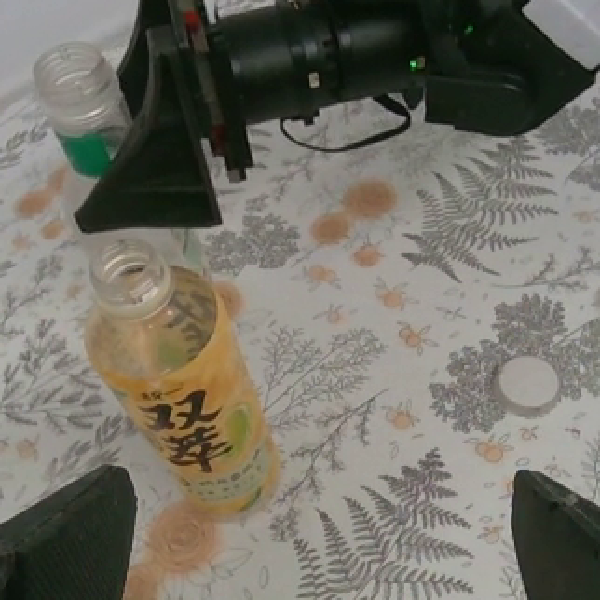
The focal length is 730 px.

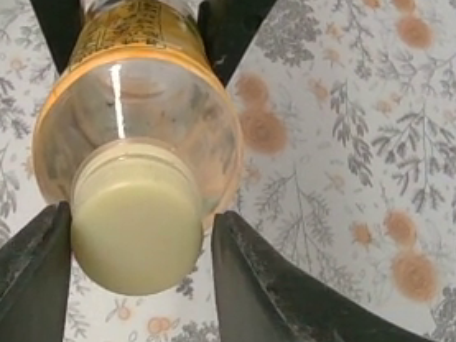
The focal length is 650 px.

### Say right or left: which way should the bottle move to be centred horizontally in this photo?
right

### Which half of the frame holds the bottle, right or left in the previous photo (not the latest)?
left

